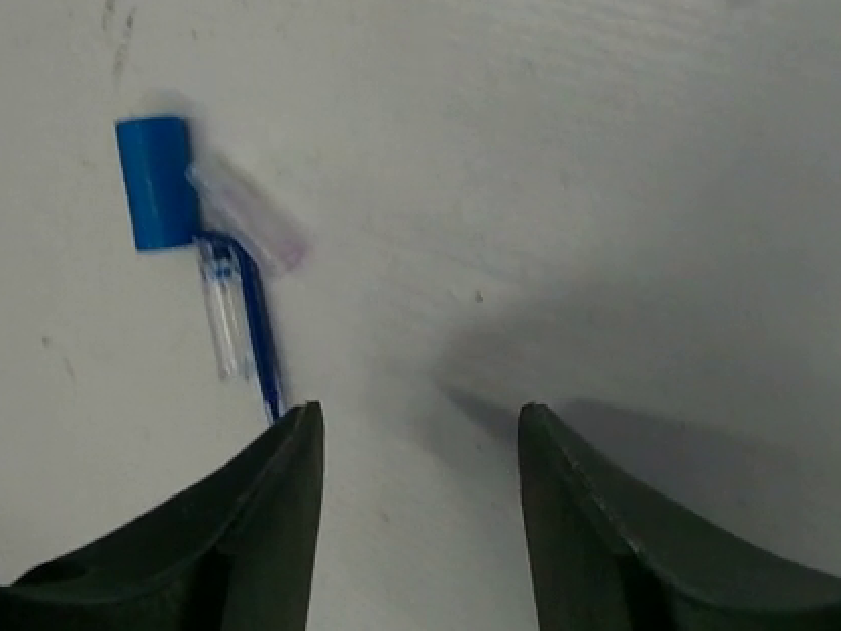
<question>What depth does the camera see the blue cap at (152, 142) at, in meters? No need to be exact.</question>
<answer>Somewhere near 0.18 m.</answer>
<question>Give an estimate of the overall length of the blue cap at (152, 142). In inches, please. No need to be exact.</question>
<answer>About 1 in, I think.</answer>
